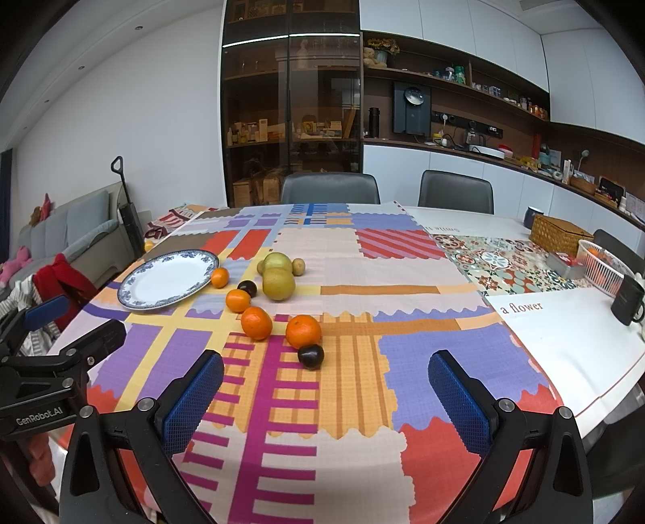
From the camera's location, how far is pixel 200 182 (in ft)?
5.365

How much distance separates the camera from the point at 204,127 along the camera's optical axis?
1.423m

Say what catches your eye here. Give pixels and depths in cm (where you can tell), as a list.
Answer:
- wicker basket (560, 235)
- black mug (627, 300)
- orange (302, 331): 26.3 cm

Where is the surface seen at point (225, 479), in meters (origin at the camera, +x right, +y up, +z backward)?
(-0.082, -0.164, -0.140)

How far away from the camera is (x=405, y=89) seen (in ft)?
4.142

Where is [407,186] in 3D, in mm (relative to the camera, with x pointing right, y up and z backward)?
(460, 521, -1290)

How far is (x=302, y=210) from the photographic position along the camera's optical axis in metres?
0.783

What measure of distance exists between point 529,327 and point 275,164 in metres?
1.488

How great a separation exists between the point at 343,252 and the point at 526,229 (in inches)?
31.63

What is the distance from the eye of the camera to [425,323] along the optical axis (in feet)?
1.027

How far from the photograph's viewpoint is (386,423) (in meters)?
0.193

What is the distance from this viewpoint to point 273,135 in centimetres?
131.3

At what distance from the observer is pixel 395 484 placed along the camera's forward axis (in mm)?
139

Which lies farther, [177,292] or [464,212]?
[464,212]

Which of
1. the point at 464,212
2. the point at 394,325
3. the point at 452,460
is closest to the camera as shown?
the point at 452,460

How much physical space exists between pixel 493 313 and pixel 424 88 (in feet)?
5.550

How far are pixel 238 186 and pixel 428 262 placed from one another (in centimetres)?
137.0

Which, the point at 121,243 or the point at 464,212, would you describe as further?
the point at 121,243
